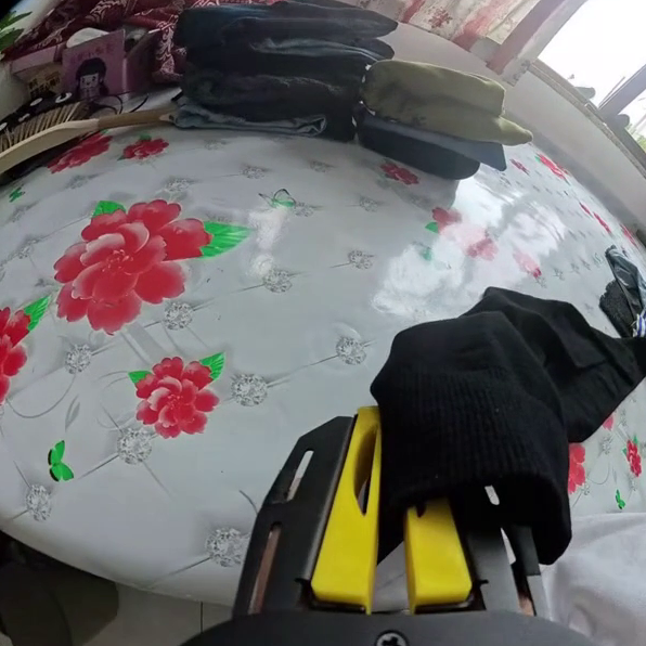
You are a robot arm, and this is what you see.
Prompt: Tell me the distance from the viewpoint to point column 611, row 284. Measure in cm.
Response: Around 75.7 cm

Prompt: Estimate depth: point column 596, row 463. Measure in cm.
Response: Around 35.4 cm

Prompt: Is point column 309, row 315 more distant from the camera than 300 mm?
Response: Yep

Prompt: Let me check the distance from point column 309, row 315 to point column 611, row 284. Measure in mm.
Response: Around 1070 mm

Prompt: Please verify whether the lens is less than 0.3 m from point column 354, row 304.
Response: Nope

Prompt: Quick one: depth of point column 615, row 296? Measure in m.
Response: Around 0.712 m

